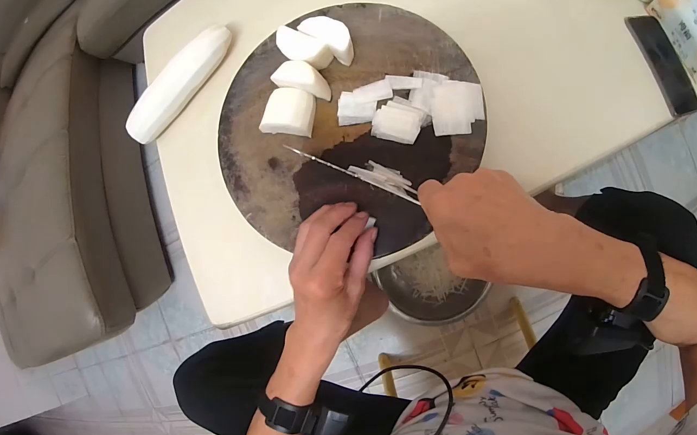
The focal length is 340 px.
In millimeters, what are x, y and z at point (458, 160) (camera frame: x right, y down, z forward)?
(109, -57, 316)

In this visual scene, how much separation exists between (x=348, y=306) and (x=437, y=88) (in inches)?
9.01

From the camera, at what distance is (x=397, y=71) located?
337 mm

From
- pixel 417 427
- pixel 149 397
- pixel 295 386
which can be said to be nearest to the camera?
pixel 295 386

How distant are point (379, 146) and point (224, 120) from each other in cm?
19.9

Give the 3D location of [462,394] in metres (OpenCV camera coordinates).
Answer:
(0.138, 0.218, 0.352)

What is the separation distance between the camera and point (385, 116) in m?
0.322

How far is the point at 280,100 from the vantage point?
1.123ft

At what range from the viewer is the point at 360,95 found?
1.108 ft

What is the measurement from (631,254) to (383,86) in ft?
0.926

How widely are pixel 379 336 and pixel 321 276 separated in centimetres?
64.1

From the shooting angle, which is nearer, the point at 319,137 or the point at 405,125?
the point at 405,125

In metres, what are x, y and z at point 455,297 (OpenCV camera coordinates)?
(0.271, 0.204, 0.799)

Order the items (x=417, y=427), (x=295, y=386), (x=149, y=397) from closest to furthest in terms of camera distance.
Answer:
(x=295, y=386) → (x=417, y=427) → (x=149, y=397)

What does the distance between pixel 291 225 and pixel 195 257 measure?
18.1 cm

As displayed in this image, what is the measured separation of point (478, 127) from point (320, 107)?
0.561 feet

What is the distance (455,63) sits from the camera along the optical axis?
0.320 meters

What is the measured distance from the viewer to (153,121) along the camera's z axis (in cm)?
40.8

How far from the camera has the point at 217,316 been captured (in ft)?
1.390

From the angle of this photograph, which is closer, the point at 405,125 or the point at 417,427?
the point at 405,125

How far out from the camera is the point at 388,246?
1.091 feet

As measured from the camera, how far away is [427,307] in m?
0.791
